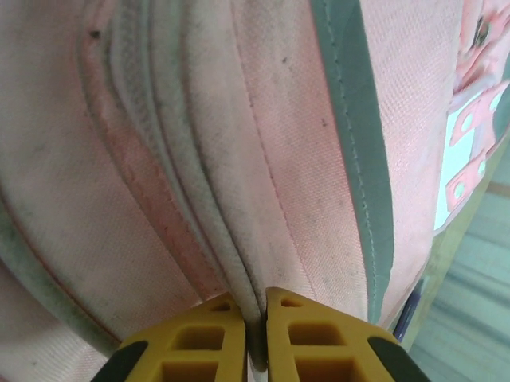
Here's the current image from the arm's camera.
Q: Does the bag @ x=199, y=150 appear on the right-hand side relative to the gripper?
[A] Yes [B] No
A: B
